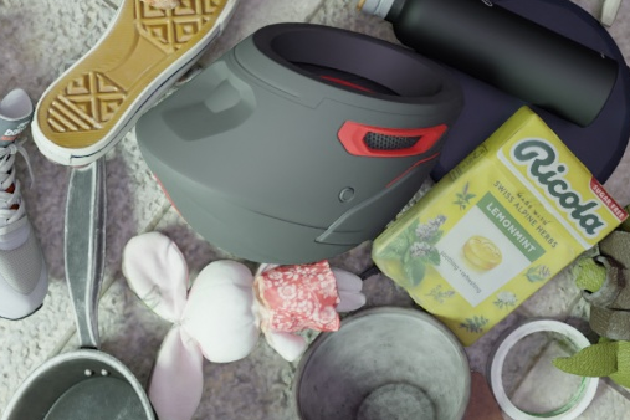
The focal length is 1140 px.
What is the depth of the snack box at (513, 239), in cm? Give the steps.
Opposite edges: (413, 301), (577, 157)
True size ~ 17.9 cm
Apparent size = sqrt((577 - 413)**2 + (301 - 157)**2) = 218 px
Depth = focal length * true size / apparent size = 1140 * 17.9 / 218 = 93.6 cm
